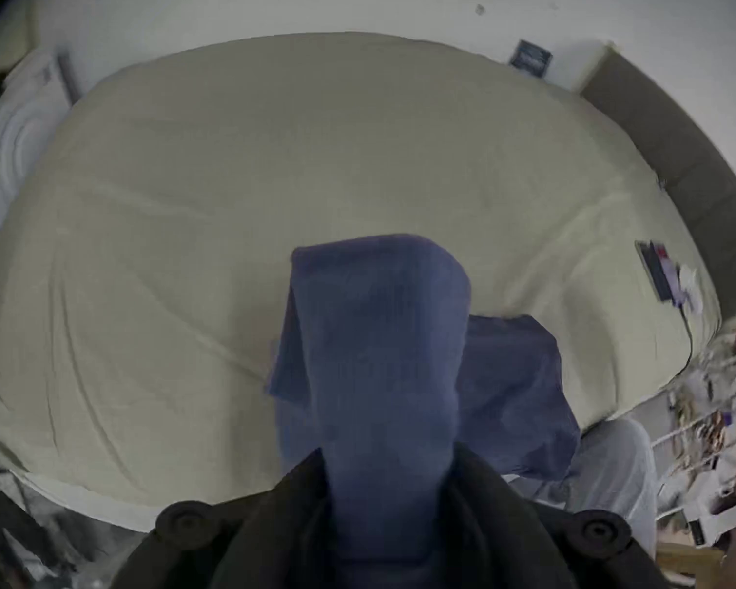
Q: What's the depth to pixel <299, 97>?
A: ~0.396 metres
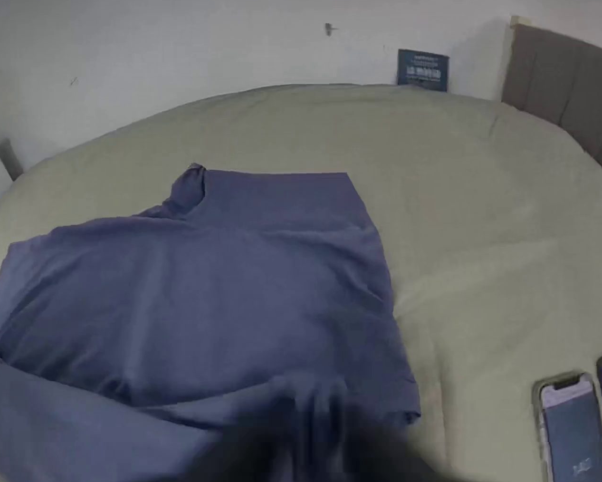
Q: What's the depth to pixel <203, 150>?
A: ~0.374 metres
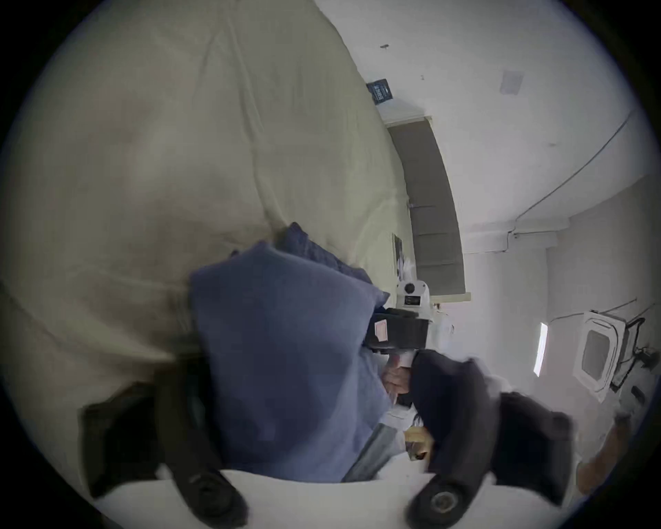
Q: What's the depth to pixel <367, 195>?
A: ~0.343 metres
